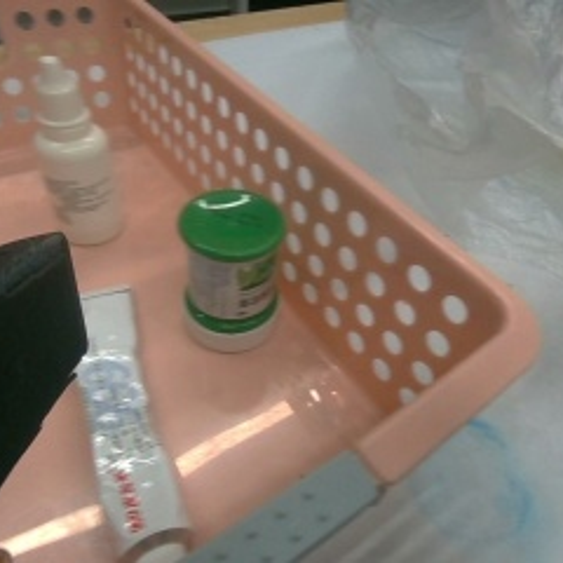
Would lifting the white dropper bottle at (69, 141) straight up in the picture leave it on the right side of the image?
=> no
From the camera's view, the space between the green-capped jar at (231, 221) and the white dropper bottle at (69, 141) lies on which side of the white dropper bottle at (69, 141), right or left?
=> right
